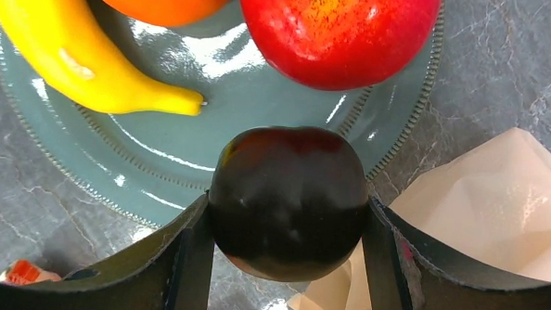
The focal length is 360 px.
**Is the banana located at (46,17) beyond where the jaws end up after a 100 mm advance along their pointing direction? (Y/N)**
N

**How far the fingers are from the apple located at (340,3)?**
0.078 m

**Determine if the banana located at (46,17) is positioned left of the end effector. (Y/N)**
Y

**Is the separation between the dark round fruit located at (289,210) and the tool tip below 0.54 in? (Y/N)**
N

